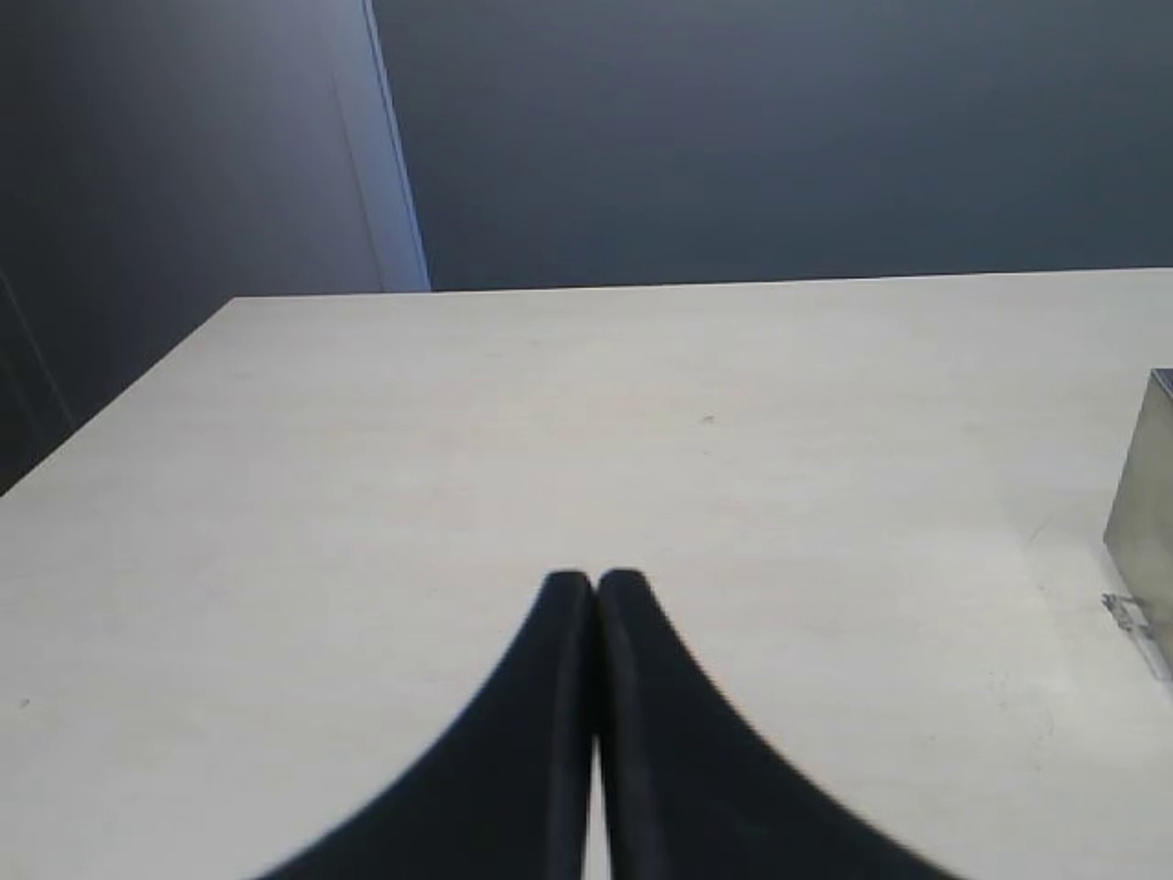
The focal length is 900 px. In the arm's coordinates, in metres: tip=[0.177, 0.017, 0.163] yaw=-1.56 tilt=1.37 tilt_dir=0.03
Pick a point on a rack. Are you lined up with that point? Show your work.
Rack: at (1150, 477)
Where the gripper would land if lowered vertically: below the picture
Offset right in the picture ≈ 0.221 m
Offset up in the picture ≈ 0.216 m
Picture right, in the arm's axes = (cos(yaw), sin(yaw)) = (cos(-1.56), sin(-1.56)) = (0.011, -1.000)
Picture up, in the arm's axes = (-sin(yaw), cos(yaw)) = (1.000, 0.011)
Move = offset right × picture right + offset up × picture up = 0.221 × (0.011, -1.000) + 0.216 × (1.000, 0.011) = (0.218, -0.219) m
New position = tip + move = (0.177, 0.017) + (0.218, -0.219) = (0.395, -0.202) m
Distance to move = √(0.218² + (-0.219)²) = 0.309 m
Lined up (within 0.02 m)? 0.309 ≥ 0.02, so no
